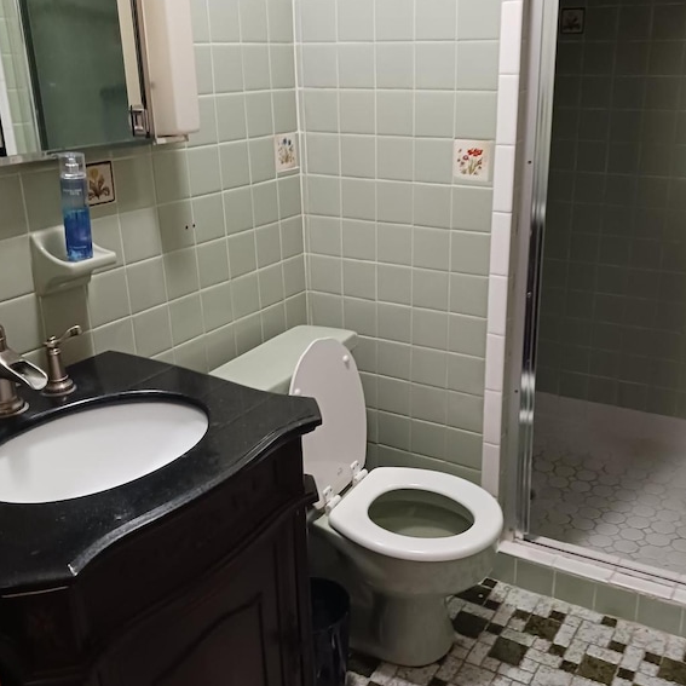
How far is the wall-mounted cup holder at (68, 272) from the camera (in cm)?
148.0
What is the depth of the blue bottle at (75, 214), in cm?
144.4
